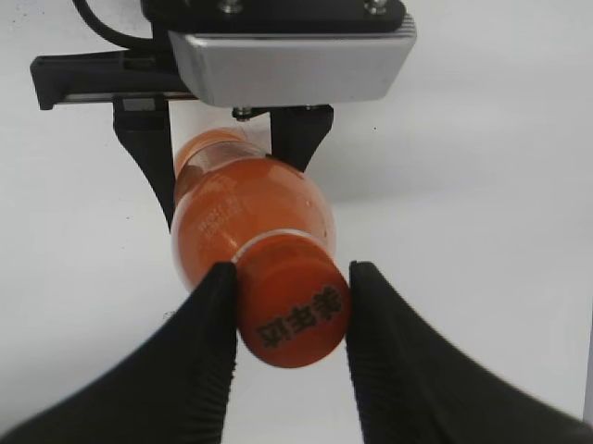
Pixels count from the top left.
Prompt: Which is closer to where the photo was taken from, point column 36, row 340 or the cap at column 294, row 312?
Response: the cap at column 294, row 312

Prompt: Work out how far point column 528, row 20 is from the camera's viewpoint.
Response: about 37 centimetres

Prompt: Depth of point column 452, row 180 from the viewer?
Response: about 39 centimetres

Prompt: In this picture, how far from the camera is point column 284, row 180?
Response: about 16 centimetres

